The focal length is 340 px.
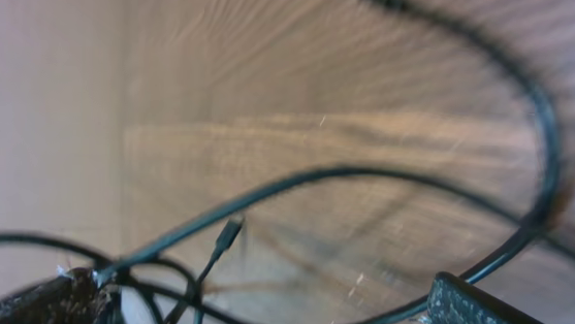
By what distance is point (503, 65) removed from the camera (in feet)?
0.396

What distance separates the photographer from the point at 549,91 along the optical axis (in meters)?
0.110

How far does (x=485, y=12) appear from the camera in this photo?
12.6cm

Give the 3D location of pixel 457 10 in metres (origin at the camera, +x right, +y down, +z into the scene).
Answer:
(0.066, -0.059, 0.134)

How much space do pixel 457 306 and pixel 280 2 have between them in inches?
8.48

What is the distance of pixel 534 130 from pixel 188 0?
389 millimetres

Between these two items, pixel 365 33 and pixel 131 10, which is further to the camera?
pixel 131 10

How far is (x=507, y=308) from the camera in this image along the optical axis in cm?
7.4

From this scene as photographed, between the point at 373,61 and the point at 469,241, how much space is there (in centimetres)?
9.2

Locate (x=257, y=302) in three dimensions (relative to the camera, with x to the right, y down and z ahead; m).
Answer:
(-0.023, 0.108, 0.254)

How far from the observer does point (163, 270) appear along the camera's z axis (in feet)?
1.532

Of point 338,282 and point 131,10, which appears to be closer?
point 338,282

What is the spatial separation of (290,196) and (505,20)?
14.4 cm

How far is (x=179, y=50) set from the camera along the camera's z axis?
0.420 m

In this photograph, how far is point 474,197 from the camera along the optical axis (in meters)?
0.128

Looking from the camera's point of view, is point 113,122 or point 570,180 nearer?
point 570,180

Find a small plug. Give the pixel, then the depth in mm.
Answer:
[232, 229], 288 mm

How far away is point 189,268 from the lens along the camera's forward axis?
1.238ft
